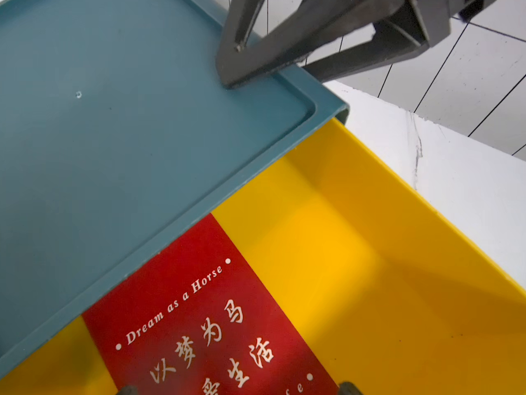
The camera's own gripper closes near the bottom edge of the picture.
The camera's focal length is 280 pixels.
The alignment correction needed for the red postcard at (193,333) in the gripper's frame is 1.9 cm to the left and 2.8 cm down.
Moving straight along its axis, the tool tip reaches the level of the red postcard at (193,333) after 5.4 cm.
